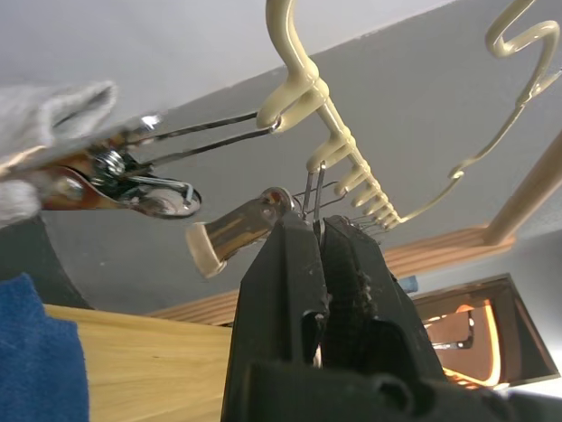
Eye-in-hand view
Prompt: What is the distance between the camera and the surface at (137,370)? Answer in cm.
Response: Close to 36.0cm.

Prompt: Length of the straight line joining the surface at (314,306) and the surface at (475,389)? Answer in cm.
Response: Roughly 2.7cm.

Prompt: does the surface at (163,403) exceed 20cm in distance from the camera
Response: Yes.

Prompt: Depth of the surface at (314,306) from the viewer? Answer in cm.
Response: About 6.4cm from the camera.

Prompt: Of the surface at (291,265) and the surface at (315,375), which one is farther from the camera?
Response: The surface at (291,265) sits farther back.

Prompt: Depth of the surface at (475,389) from the viewer? Answer in cm.
Response: Roughly 5.1cm.

Prompt: Is the surface at (392,323) more than 10cm from where the picture was taken?
Response: No.

